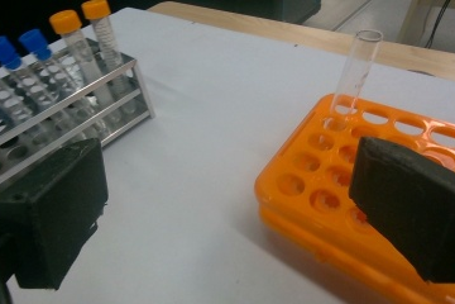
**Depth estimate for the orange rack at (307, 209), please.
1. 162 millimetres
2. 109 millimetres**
1

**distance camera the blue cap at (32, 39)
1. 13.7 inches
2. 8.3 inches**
2

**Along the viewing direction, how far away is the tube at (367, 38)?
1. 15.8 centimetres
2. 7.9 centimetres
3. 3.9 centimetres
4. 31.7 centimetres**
1

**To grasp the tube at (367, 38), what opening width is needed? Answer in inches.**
0.6 inches.

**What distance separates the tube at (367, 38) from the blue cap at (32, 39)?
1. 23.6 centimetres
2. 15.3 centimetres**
1

